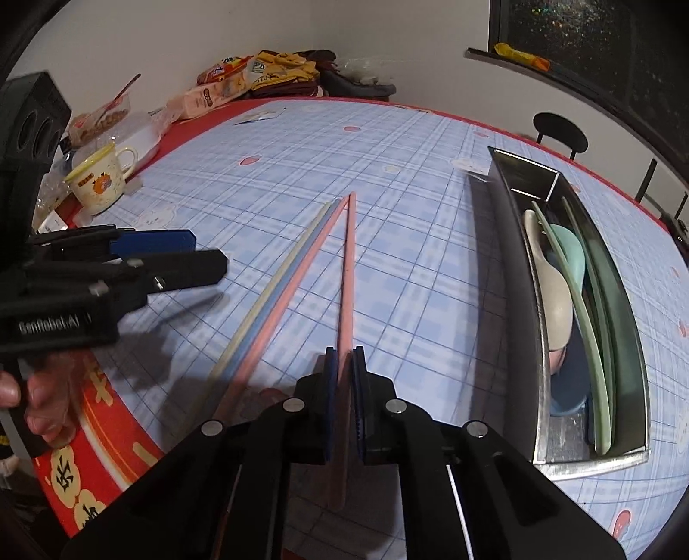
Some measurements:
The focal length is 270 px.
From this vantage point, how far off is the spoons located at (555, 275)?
The spoons located at (555, 275) sits about 125 millimetres away.

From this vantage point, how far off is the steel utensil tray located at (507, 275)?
The steel utensil tray located at (507, 275) sits about 155 millimetres away.

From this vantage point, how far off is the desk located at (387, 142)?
The desk located at (387, 142) sits about 309 millimetres away.

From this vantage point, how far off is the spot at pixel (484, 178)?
The spot at pixel (484, 178) sits about 253 millimetres away.

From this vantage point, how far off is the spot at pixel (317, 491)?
The spot at pixel (317, 491) sits about 92 millimetres away.

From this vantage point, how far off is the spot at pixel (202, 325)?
The spot at pixel (202, 325) sits about 148 millimetres away.

